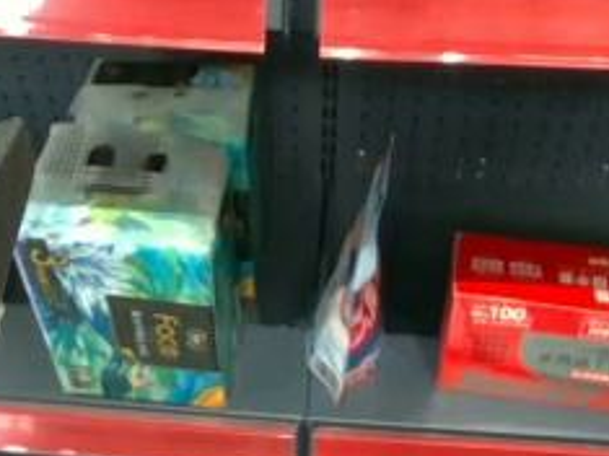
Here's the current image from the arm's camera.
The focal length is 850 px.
Please identify which of pixel (568,255) and pixel (294,86) is nearest the camera.

Pixel (568,255)

What depth would a depth sensor at the camera report for pixel (314,136) (cm)? Roughly is fine.

79 cm

Quick one: depth of pixel (576,97) (cm)? Roughly is fine.

76 cm

For this image, determine the depth of pixel (304,156). Use cm. Roughly is fine.

81 cm

how far is it pixel (314,136) to pixel (576,97)
Use cm. Roughly is fine.

24 cm

Tell me the distance from the viewpoint to pixel (566,107). Use cm. Roughly is fine.

77 cm

What is the Euclidean distance between pixel (294,86) and pixel (304,156) (cm)? Roughly is fine.

8 cm

How much distance lies between pixel (566,107) and pixel (130,374), point to point (cm)? Roughly is fine.

45 cm

